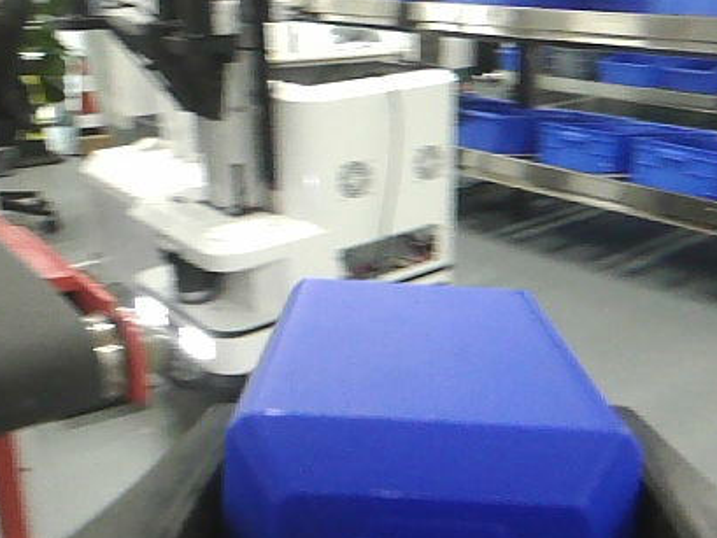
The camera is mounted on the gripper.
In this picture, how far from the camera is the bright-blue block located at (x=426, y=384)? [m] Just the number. 0.10
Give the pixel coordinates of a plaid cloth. no plaid cloth in this image
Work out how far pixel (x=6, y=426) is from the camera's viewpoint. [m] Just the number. 0.84
